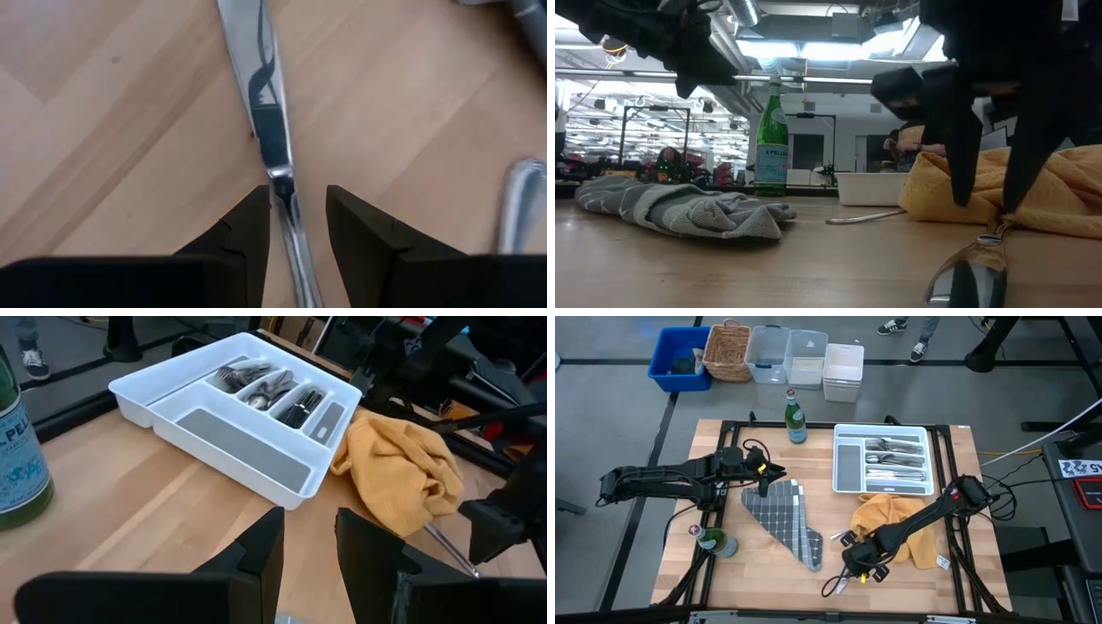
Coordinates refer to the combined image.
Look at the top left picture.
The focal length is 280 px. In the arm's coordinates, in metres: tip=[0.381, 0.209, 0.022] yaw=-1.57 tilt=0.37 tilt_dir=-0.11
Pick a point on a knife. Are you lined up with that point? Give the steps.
Knife: pixel (260, 94)
Going straight down, the gripper lands at: (292, 196)
Gap right in the image ~ -0.015 m
Gap up in the image ~ 0.047 m
Image right, in the arm's axes = (cos(yaw), sin(yaw)) = (cos(-1.57), sin(-1.57)) = (0.001, -1.000)
Image up, in the arm's axes = (-sin(yaw), cos(yaw)) = (1.000, 0.001)
Move = gap right * image right + gap up * image up = -0.015 * (0.001, -1.000) + 0.047 * (1.000, 0.001) = (0.047, 0.015) m
New position = tip + move = (0.381, 0.209) + (0.047, 0.015) = (0.428, 0.224) m
Length of the move = sqrt(0.047**2 + 0.015**2) = 0.049 m
Lined up (within 0.02 m)? 0.049 >= 0.02, so no
